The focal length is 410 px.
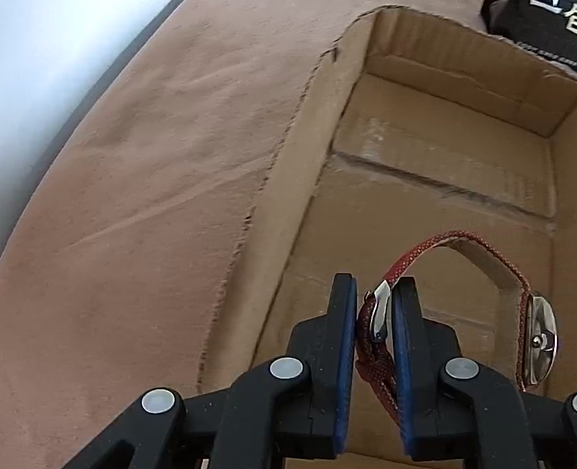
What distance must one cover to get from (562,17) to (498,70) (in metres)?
0.12

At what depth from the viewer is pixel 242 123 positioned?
260 mm

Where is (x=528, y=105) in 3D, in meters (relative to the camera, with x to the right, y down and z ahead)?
(0.167, -0.089, 0.245)

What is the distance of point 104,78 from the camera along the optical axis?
294 mm

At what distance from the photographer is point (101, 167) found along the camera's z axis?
0.24 meters

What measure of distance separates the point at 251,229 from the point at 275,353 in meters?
0.07

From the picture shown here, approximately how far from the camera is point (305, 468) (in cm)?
12.9

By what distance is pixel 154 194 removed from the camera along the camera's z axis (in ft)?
0.77

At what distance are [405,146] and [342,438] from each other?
20.9 centimetres

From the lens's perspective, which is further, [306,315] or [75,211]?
[75,211]

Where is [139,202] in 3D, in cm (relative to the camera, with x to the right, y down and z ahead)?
(-8.8, -1.6, 23.3)

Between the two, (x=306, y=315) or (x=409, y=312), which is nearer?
(x=409, y=312)

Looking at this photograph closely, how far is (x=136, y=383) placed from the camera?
0.19 metres

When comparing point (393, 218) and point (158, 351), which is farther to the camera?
point (393, 218)

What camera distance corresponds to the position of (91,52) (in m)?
0.27

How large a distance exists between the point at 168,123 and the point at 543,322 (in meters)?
0.24

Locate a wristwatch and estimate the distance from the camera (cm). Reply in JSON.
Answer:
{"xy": [539, 337], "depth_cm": 10.8}

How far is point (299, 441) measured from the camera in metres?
0.07
